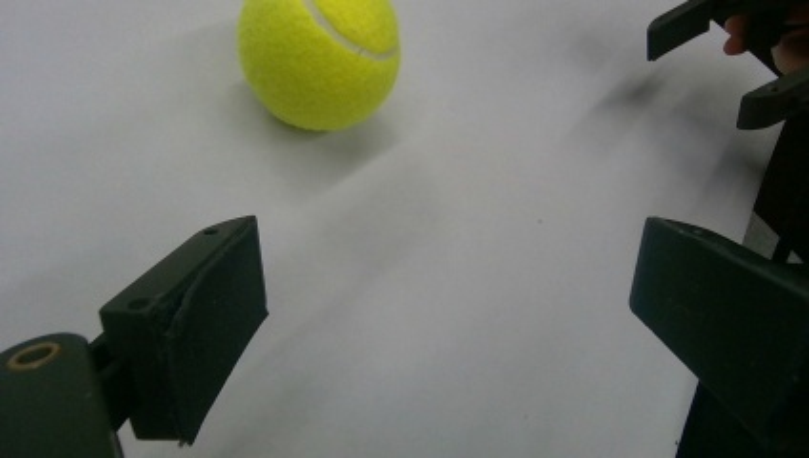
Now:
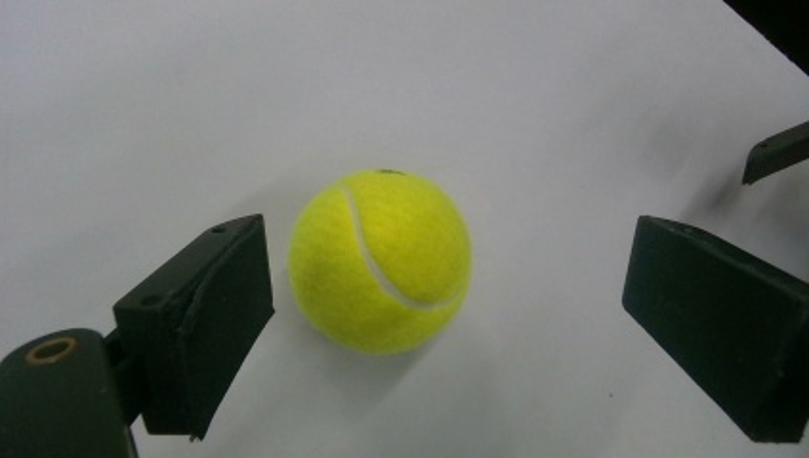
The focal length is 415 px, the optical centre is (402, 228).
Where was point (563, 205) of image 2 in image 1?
[497, 78]
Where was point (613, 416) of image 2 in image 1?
[542, 237]
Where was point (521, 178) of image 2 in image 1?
[459, 53]
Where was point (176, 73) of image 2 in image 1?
out of view
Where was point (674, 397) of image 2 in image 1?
[598, 232]
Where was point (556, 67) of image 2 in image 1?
out of view
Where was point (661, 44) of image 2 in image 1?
out of view
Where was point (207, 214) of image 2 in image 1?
[166, 34]
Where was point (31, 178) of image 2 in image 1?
out of view
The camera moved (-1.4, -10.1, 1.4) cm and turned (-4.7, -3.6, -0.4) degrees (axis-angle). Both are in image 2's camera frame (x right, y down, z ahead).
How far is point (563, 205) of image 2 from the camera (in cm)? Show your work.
Match in image 1: (497, 78)
Lens distortion: small
Corrected for the turn = (497, 78) rotated by (4.7, 3.6, 0.4) degrees = (530, 36)
Parallax in y = 36 - 205 = -169 px
Pixels from centre = 36 - 228 = -192 px
Depth = (focal length × move down - pixels from centre × move ahead) / parallax = (415 × (-10.1) - (-192) × 1.4) / (-169) = (-4191.5 - (-268.8)) / (-169) = -3922.7 / (-169) = 23.2 cm
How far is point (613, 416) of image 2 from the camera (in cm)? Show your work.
Match in image 1: (542, 237)
Lens distortion: small
Corrected for the turn = (542, 237) rotated by (4.7, 3.6, 0.4) degrees = (572, 204)
Parallax in y = 204 - 416 = -212 px
Pixels from centre = 204 - 228 = -24 px
Depth = (focal length × move down - pixels from centre × move ahead) / parallax = (415 × (-10.1) - (-24) × 1.4) / (-212) = (-4191.5 - (-33.6)) / (-212) = -4157.9 / (-212) = 19.6 cm
